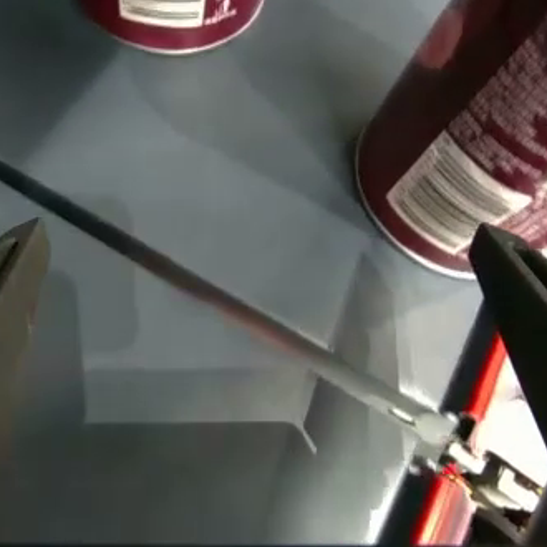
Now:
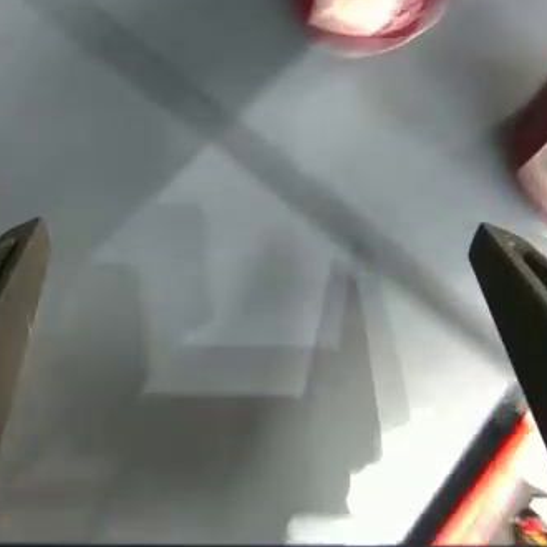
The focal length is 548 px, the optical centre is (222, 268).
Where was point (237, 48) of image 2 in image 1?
[16, 73]
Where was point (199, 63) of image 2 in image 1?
out of view
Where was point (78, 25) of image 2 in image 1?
out of view
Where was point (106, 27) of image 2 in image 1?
out of view
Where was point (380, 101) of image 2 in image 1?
[211, 119]
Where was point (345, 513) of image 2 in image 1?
out of view
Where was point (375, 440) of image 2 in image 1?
out of view
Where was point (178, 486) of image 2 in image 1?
out of view
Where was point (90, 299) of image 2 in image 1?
out of view
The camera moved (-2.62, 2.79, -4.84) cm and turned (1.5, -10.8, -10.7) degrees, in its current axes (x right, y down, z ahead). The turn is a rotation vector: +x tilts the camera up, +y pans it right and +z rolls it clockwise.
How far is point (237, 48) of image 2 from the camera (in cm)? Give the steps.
Same point in image 1: (16, 73)
Lens distortion: small
Corrected for the turn = (16, 73) rotated by (-1.5, 10.8, 10.7) degrees = (164, 74)
Disparity in x = 164 - 237 = -73 px
Pixels from centre = 164 - 222 = -58 px
Depth = (focal length * move right - pixels from centre * move ahead) / disparity = (548 * (-2.62) - (-58) * (-4.84)) / (-73) = (-1435.76 - 280.72) / (-73) = -1716.48 / (-73) = 23.5 cm
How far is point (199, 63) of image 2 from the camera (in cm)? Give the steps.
Same point in image 1: out of view, so can't triangulate
Depth by eye ~ 22.8 cm
